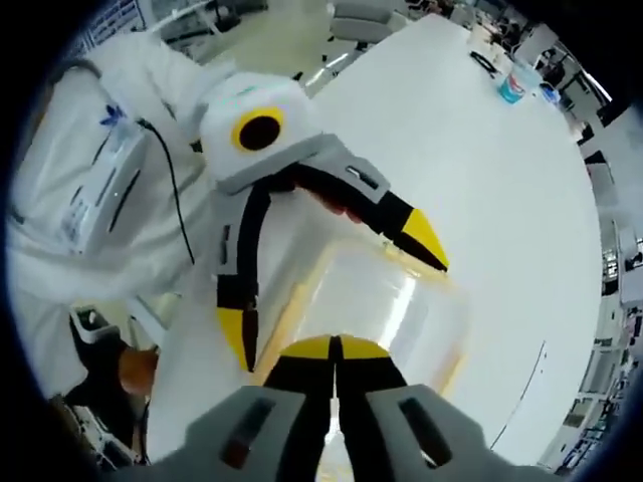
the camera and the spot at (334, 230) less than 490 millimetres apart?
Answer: yes
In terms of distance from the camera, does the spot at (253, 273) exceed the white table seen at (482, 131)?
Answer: no
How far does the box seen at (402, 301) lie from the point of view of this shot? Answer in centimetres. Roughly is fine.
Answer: The box seen at (402, 301) sits about 21 centimetres away.
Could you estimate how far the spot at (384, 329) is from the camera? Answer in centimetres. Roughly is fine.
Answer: 21 centimetres or so.
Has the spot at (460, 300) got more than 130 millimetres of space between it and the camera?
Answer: yes
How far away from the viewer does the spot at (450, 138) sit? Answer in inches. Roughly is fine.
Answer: Estimated at 11 inches.
